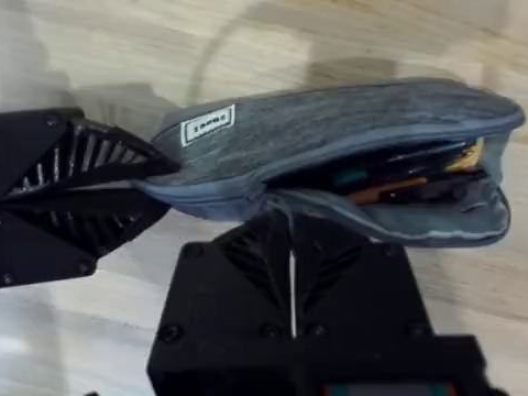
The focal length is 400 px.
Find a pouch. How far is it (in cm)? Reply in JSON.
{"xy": [242, 142], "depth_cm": 23.0}
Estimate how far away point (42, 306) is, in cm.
34.4
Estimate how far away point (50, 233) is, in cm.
20.0
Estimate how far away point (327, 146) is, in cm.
21.9
